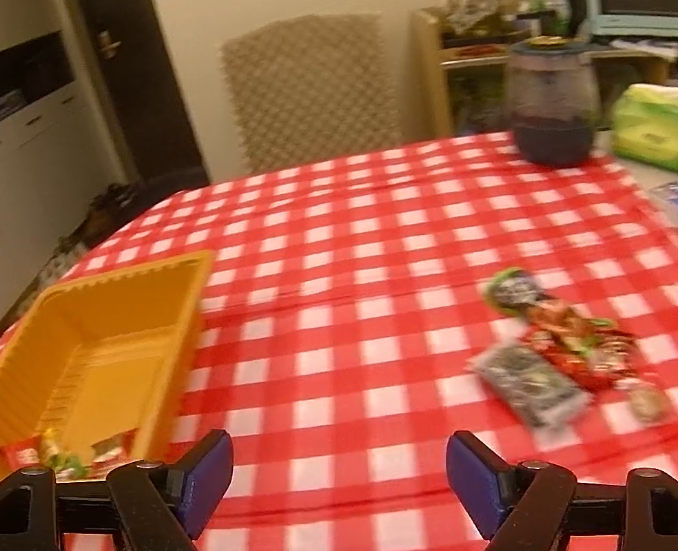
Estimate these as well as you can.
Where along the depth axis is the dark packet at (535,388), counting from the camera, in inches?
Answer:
12.7 in
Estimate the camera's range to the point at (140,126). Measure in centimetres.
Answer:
321.9 cm
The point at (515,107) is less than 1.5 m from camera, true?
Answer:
yep
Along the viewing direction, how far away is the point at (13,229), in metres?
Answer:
2.217 m
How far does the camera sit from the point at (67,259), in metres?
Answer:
2.457 m
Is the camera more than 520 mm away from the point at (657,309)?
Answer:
nope
